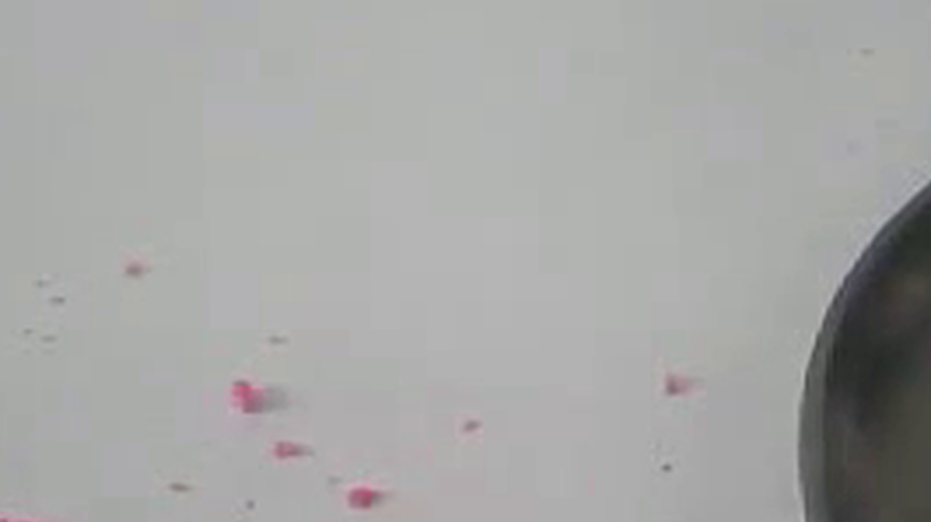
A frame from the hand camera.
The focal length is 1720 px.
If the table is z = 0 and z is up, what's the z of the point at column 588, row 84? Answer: Its height is 0 millimeters.
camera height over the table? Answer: The camera is at 234 millimeters.
